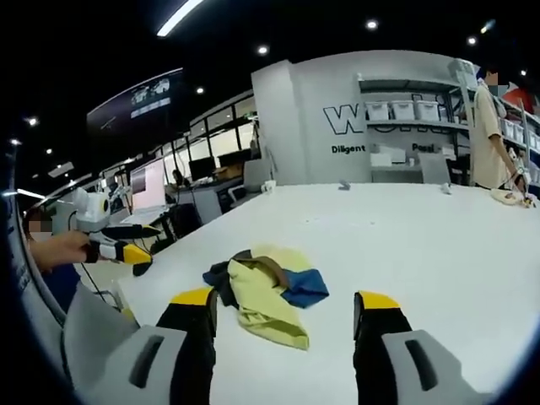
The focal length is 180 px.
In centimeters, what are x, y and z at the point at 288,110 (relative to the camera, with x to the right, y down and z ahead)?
(12.4, -154.7, 242.4)

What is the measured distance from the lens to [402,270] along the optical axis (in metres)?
0.31

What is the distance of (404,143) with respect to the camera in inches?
79.46

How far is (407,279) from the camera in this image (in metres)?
0.28

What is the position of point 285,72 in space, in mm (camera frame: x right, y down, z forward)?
(88, -2194, 2194)

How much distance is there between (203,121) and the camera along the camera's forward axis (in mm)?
4130

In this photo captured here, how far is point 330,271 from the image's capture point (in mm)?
372

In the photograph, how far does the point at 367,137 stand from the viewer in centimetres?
177.7

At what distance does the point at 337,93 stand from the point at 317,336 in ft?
9.67

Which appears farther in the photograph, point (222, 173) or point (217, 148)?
point (217, 148)

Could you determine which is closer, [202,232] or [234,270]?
[234,270]

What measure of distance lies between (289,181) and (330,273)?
2532 millimetres

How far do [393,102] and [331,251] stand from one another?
2.12m

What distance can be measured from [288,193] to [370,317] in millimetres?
1039

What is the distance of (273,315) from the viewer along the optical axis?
24.8 cm

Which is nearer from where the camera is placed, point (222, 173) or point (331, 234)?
point (331, 234)

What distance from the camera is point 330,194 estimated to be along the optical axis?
92.1 cm
